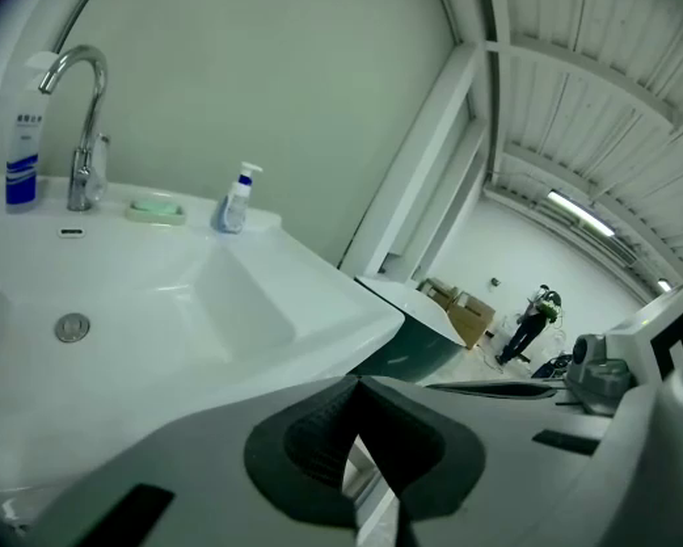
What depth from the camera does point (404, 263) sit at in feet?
7.144

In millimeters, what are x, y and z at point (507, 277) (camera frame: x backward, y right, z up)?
(-3147, 3251, -57)

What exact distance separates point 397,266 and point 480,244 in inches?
96.91

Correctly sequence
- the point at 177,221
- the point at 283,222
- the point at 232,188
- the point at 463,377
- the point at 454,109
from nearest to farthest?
the point at 177,221 → the point at 232,188 → the point at 283,222 → the point at 454,109 → the point at 463,377

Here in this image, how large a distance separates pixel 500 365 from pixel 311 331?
347.5cm

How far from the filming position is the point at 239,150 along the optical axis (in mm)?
571

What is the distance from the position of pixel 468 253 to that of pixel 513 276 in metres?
1.009

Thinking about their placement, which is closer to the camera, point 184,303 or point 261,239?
point 184,303

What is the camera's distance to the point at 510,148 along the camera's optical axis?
1.966 m

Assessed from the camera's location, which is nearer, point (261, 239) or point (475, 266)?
point (261, 239)

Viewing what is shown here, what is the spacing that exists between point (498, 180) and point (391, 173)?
3.442m

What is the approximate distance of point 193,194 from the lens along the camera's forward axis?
54.3 cm

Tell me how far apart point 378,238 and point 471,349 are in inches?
94.71

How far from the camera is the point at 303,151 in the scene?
2.447 feet

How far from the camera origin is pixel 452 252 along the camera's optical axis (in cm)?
366.5

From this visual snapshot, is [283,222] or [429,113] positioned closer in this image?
[283,222]

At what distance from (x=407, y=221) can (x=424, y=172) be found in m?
0.649

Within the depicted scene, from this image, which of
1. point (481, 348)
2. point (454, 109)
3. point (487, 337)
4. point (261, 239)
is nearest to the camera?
point (261, 239)

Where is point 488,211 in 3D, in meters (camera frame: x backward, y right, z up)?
(-3.272, 2.895, 1.256)

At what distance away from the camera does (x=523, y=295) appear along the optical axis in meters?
2.979

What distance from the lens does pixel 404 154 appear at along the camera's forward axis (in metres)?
1.157

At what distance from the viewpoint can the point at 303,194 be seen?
0.878m

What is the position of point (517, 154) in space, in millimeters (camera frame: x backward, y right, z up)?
(-1929, 2407, 1702)
